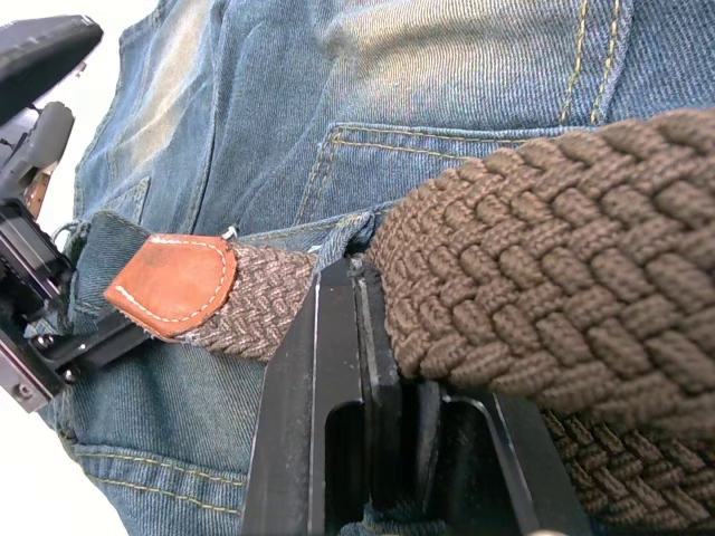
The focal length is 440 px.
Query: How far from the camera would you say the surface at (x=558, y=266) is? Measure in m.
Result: 0.053 m
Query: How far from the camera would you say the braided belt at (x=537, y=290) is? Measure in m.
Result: 0.054 m
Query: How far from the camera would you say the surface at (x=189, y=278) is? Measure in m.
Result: 0.121 m
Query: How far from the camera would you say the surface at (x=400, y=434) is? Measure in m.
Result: 0.062 m
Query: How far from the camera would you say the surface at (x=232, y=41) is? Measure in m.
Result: 0.244 m
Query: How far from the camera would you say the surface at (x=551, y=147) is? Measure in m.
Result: 0.063 m
